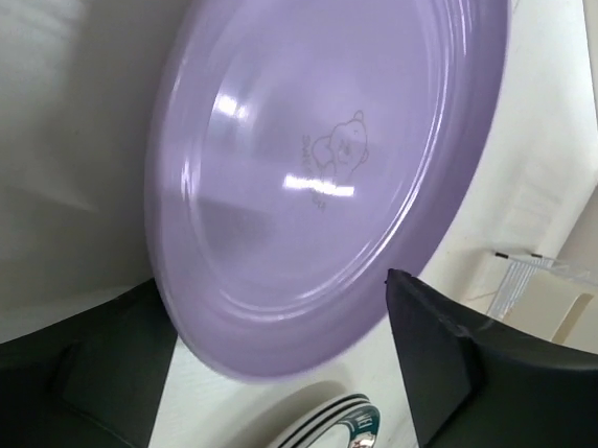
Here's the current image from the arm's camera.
- Please report the distance between the lens and the spot at column 340, row 421.
- Approx. 28.2 centimetres
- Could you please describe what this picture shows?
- A lavender plate with a faint cartoon bear drawing is held at a tilt near two black gripper fingers, with some white, green-patterned dishware below it and a pale surface behind.
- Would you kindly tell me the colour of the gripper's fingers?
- The gripper's fingers are black.
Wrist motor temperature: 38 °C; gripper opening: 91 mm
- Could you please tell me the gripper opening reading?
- The gripper opening reading is 91 mm.
- I'm trying to figure out if the lavender plate at column 325, row 164 or the spot at column 230, row 165 is closer to the camera. Which?
- The spot at column 230, row 165
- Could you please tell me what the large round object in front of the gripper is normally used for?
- Serving or holding food
